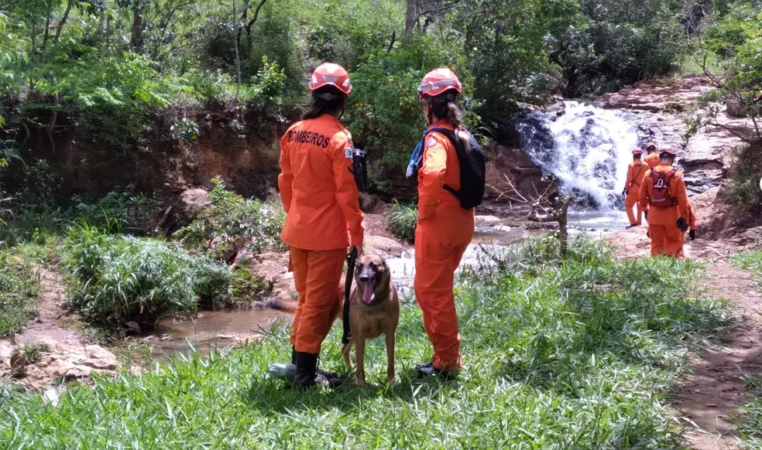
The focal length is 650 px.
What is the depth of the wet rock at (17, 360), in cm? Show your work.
Opposite edges: (19, 347), (19, 378)
Real span ≈ 28.3 cm
Span in pixels = 378 − 347 = 31 px
Distance = focal length × real span ÷ span in pixels = 650 × 28.3 ÷ 31 = 593.4 cm
